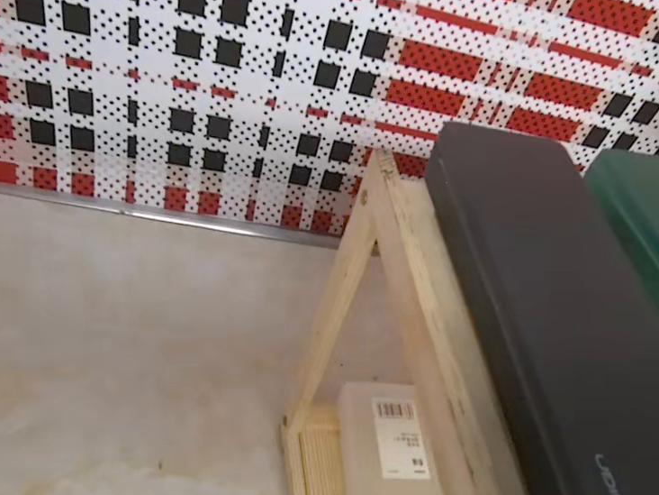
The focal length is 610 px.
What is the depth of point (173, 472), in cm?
39.4
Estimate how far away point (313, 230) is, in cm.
61.5
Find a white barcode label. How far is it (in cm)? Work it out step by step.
Pixel: (392, 412)
Edges: (393, 398), (407, 479)
Apparent span = √((407 − 393)² + (479 − 398)²) = 82 px
True span ≈ 5.1 cm
Distance = focal length × true span / apparent span = 610 × 5.1 / 82 = 37.9 cm
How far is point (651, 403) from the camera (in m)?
0.20
